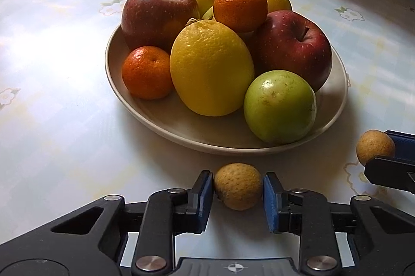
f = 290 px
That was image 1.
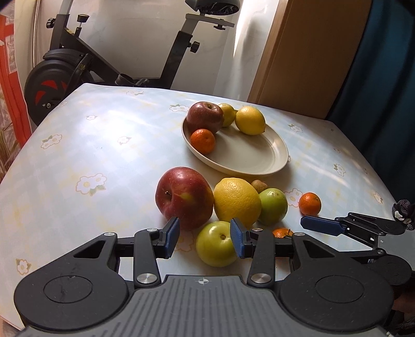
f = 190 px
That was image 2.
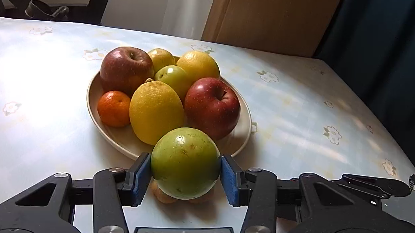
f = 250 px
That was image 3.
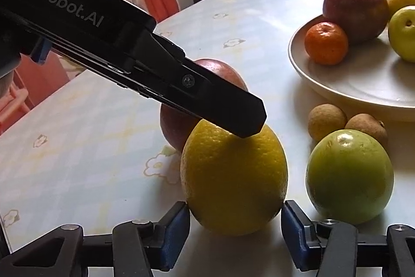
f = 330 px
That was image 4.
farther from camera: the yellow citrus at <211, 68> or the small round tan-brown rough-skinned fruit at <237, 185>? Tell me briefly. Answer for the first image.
Probably the yellow citrus.
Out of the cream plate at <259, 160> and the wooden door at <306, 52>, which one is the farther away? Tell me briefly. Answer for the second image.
The more distant is the wooden door.
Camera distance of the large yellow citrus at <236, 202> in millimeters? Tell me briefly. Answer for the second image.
The camera is 201 mm from the large yellow citrus at <236, 202>.
